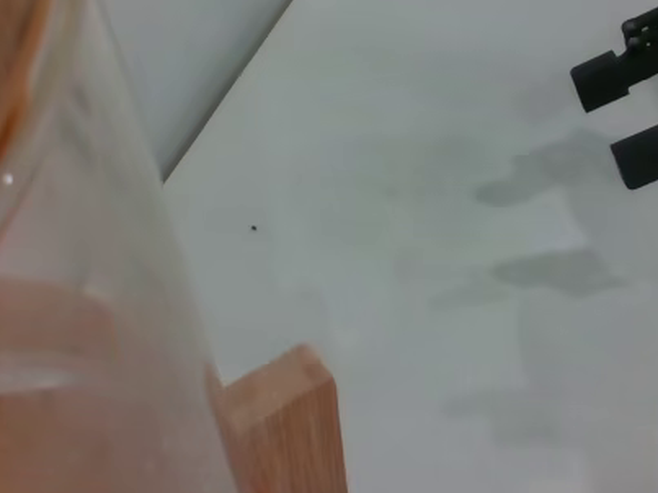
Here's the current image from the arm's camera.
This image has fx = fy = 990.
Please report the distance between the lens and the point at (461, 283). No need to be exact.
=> Approx. 44 cm.
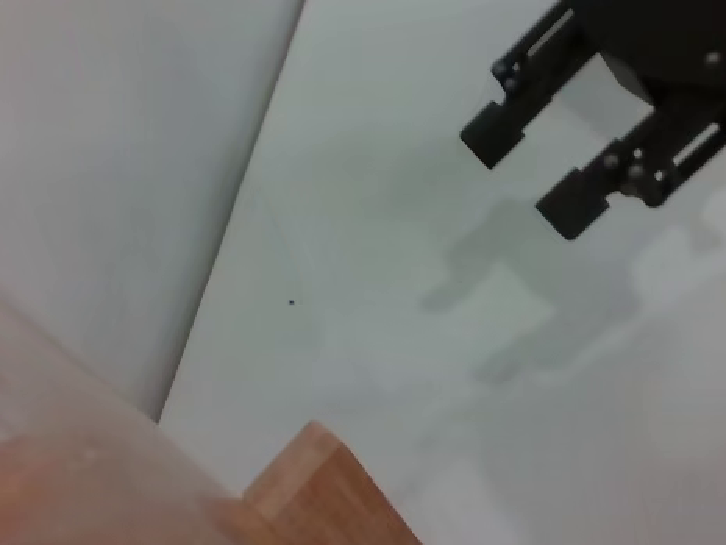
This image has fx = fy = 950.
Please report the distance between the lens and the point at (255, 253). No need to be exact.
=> Approx. 53 cm.
